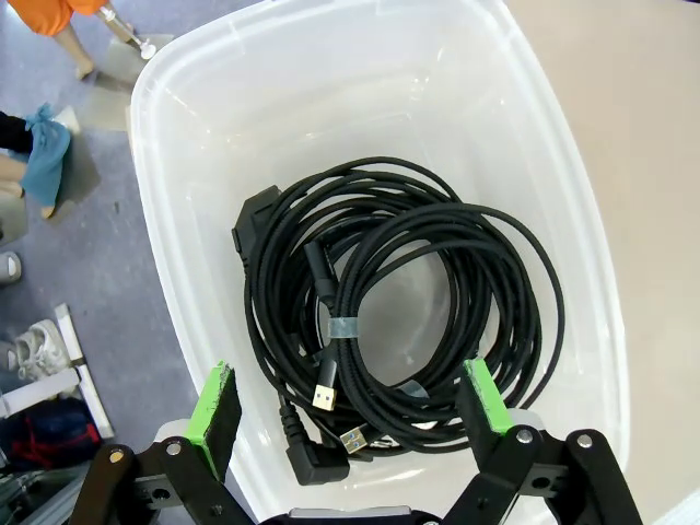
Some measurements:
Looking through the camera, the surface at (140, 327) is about 117 cm away.
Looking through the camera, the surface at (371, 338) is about 28 cm away.
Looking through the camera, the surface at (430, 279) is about 28 cm away.
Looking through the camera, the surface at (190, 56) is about 18 cm away.
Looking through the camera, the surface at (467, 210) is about 21 cm away.
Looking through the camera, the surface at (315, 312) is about 25 cm away.
